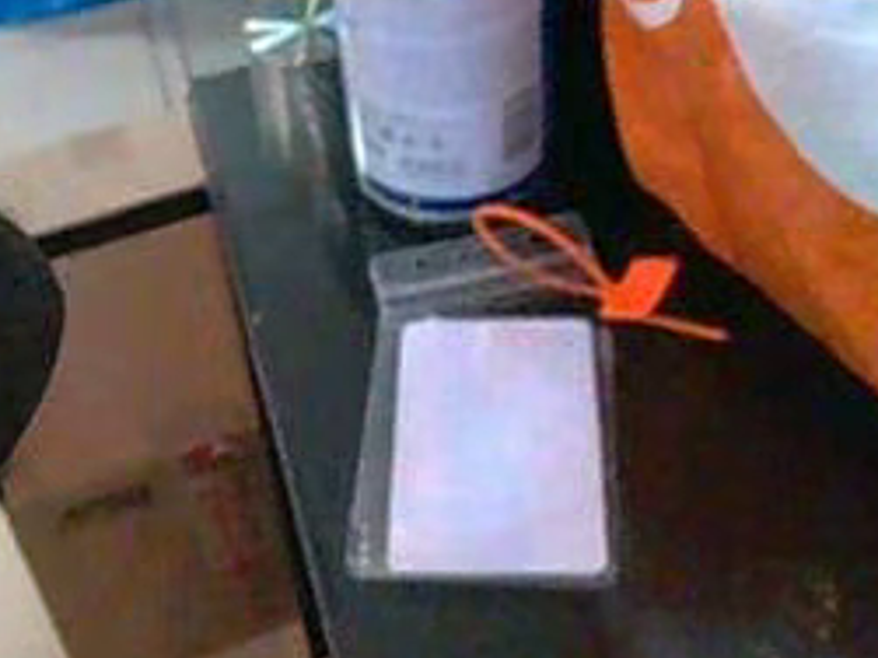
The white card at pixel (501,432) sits 35.9 centimetres from the camera.
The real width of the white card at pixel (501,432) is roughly 5.2 centimetres.
